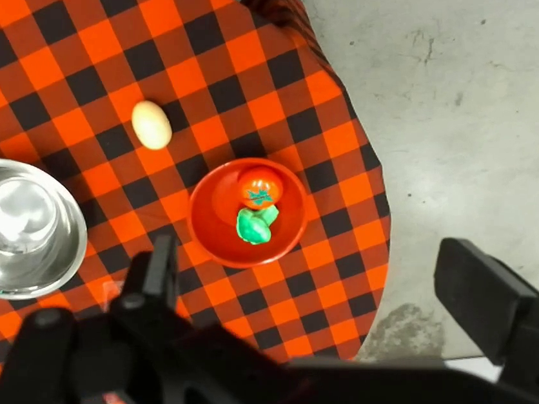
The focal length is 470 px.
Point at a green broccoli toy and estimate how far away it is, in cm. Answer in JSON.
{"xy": [253, 226], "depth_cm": 63.6}
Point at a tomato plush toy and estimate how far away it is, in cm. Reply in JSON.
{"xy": [261, 187], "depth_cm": 62.8}
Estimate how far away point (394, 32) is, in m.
1.289
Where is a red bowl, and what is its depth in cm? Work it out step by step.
Pixel: (216, 241)
Opposite edges: (214, 170), (286, 253)
Size in the image = sqrt((286 - 214)^2 + (253 - 170)^2) = 110 px
Physical size ≈ 14.9 cm
Depth = focal length * physical size / size in the image = 470 * 14.9 / 110 = 63.7 cm
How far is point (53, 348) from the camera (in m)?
0.099
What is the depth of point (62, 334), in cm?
10.4
